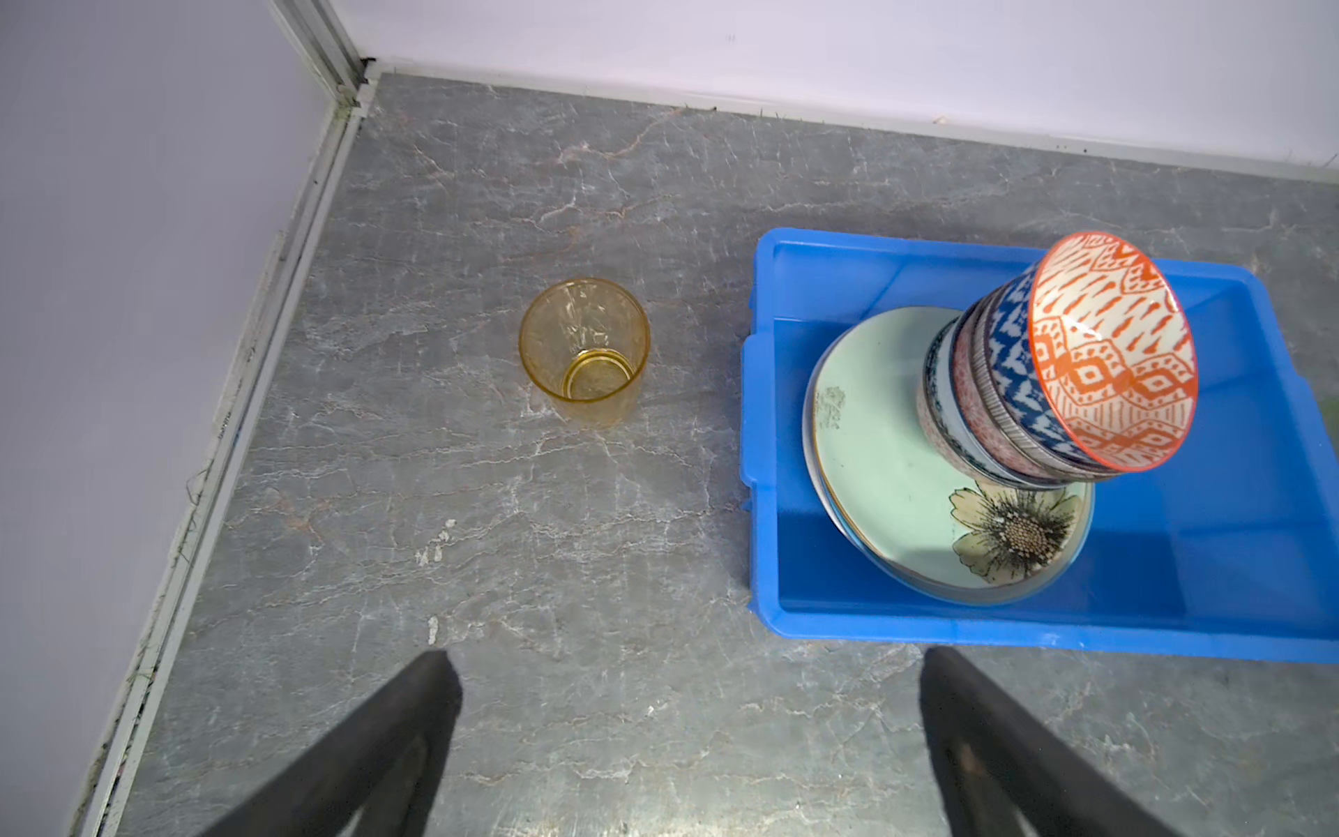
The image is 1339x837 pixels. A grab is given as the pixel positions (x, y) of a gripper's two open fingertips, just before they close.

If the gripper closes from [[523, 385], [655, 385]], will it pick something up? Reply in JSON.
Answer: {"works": true}

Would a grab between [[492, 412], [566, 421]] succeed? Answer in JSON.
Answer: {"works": false, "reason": "finger_hits_object"}

